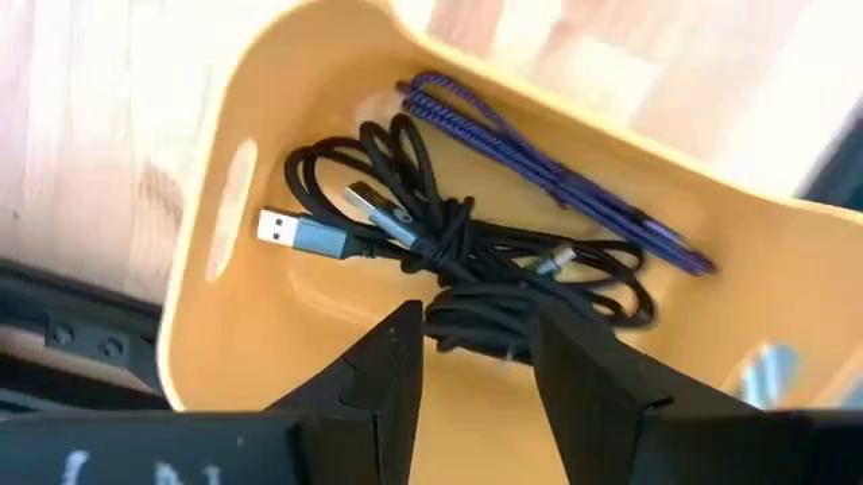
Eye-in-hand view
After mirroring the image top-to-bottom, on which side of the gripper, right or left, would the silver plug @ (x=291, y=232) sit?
left
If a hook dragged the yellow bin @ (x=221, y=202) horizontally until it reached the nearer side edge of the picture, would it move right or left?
left
